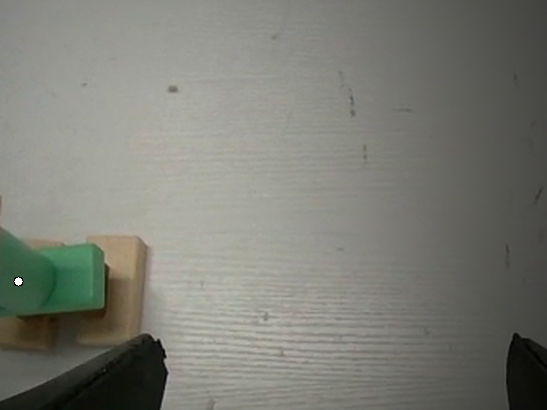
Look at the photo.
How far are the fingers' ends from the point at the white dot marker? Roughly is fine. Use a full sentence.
The gap between the jaw tips and the point at the white dot marker is about 0.19 meters.

